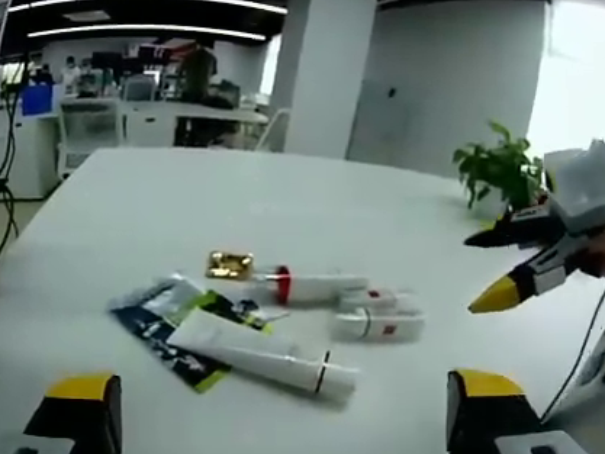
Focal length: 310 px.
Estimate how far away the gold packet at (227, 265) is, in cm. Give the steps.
Real size ~ 6.8 cm
Edge pixels: (207, 263), (253, 268)
Size in the image = sqrt((253 - 207)**2 + (268 - 263)**2) = 46 px
Distance = focal length * real size / size in the image = 310 * 6.8 / 46 = 45.8 cm
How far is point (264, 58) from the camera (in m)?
5.501
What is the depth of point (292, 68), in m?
2.697
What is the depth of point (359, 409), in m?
0.255
